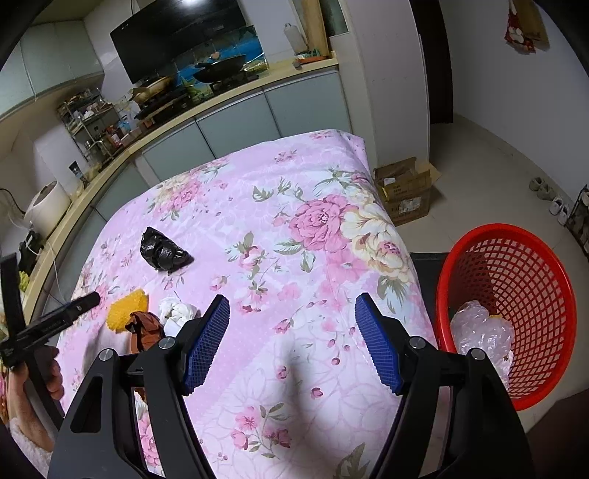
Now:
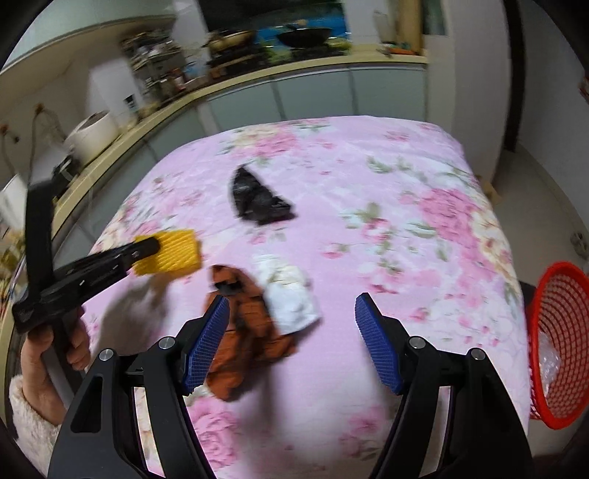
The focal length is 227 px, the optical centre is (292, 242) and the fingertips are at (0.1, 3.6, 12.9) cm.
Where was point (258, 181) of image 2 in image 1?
[163, 237]
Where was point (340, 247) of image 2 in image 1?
[222, 279]
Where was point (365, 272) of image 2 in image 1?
[239, 297]
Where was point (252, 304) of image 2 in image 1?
[150, 336]
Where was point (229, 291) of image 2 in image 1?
[135, 329]
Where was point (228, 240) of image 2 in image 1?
[151, 290]
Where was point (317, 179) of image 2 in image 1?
[211, 222]
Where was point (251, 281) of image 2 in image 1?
[150, 319]
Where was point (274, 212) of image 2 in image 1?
[176, 261]
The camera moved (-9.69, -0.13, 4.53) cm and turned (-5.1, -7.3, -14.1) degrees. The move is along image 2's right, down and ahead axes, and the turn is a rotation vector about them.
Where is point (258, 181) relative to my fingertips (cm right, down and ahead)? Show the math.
Match in image 1: (163, 237)
Lens distortion: too large to triangulate
Depth by eye: about 25.0 cm
Right of the camera: about -3.9 cm
Down from the camera: about -6.8 cm
Offset = (right, down, depth) - fingertips = (-3.9, -6.8, 25.0) - (0.1, 3.6, 12.9) = (-4.0, -10.4, 12.1) cm
If I closed now, would that point be between the fingertips? no
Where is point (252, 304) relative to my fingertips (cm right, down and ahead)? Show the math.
Match in image 1: (150, 336)
Lens distortion: too large to triangulate
Depth by eye: about 14.2 cm
Right of the camera: about -2.6 cm
Down from the camera: about 4.1 cm
Offset = (right, down, depth) - fingertips = (-2.6, 4.1, 14.2) - (0.1, 3.6, 12.9) = (-2.7, 0.5, 1.3) cm
If I closed now, would that point be between the fingertips? maybe
